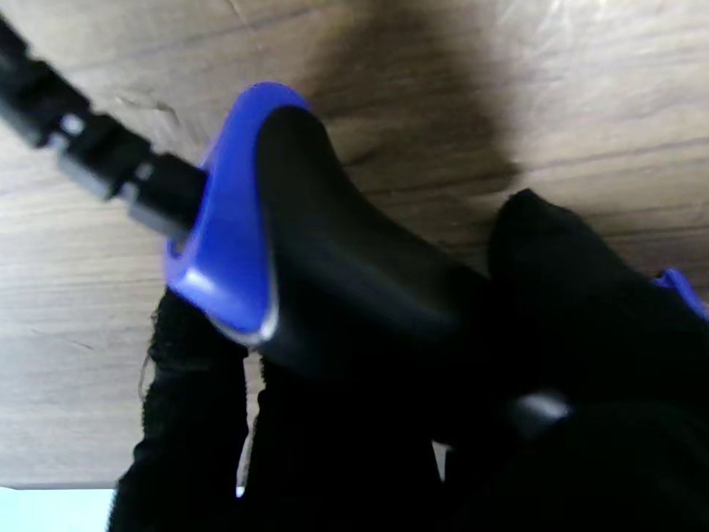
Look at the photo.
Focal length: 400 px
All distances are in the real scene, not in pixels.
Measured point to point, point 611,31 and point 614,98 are 16 mm apart.
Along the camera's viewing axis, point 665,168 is 105 mm out.
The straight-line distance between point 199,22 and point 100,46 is 23 mm.
